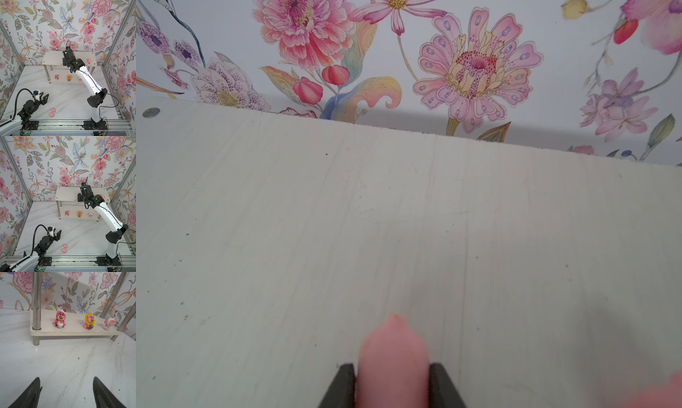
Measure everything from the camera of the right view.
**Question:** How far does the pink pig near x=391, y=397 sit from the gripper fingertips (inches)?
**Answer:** 0.6 in

